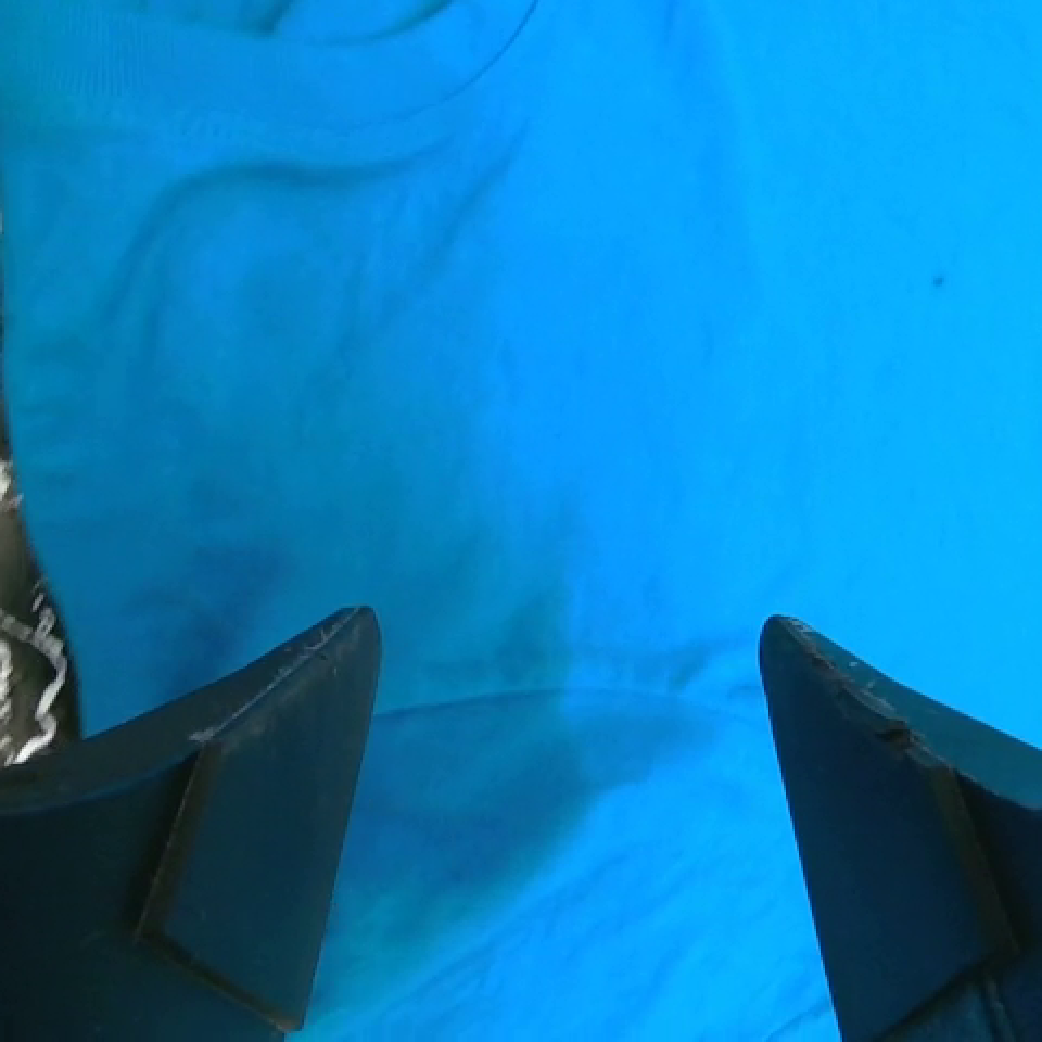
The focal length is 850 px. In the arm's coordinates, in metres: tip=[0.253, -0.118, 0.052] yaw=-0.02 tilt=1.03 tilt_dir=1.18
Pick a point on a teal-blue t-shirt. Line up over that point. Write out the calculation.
Teal-blue t-shirt: at (580, 337)
Where the gripper would land: (480, 627)
Offset right in the image ~ 0.025 m
Offset up in the image ~ 0.067 m
Image right, in the arm's axes = (cos(yaw), sin(yaw)) = (cos(-0.02), sin(-0.02)) = (1.000, -0.020)
Image up, in the arm's axes = (-sin(yaw), cos(yaw)) = (0.020, 1.000)
Move = offset right * image right + offset up * image up = 0.025 * (1.000, -0.020) + 0.067 * (0.020, 1.000) = (0.026, 0.067) m
Target = tip + move = (0.253, -0.118) + (0.026, 0.067) = (0.279, -0.051) m
Distance to move = sqrt(0.026**2 + 0.067**2) = 0.072 m
Lined up before moving (within 0.02 m)? 0.072 >= 0.02, so no
